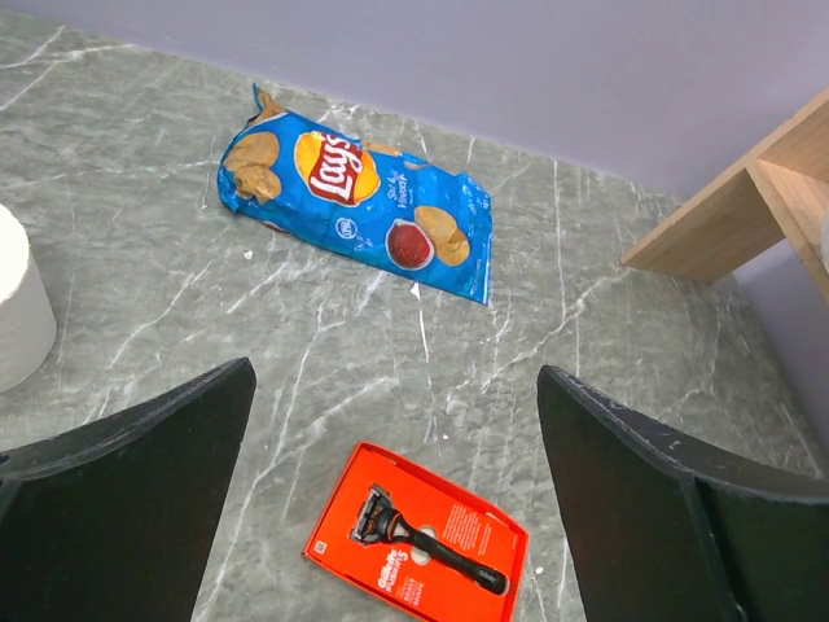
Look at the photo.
(1) Which word wrongly describes where the razor at pixel (381,524) is relative to the bare white roll at pixel (27,318), left or right?
Solution: left
(2) When handing tools across in bottom-to-top image order, which of the bare white roll at pixel (27,318) or the razor at pixel (381,524) passes over last?
Solution: the bare white roll
(3) Would nudging the bare white roll at pixel (27,318) leftward in the camera's view give it more room from the razor at pixel (381,524)?
Solution: yes
(4) In top-left-origin pixel coordinates, is the y of the razor at pixel (381,524) minus the y of the bare white roll at pixel (27,318) positive or negative?
Solution: positive
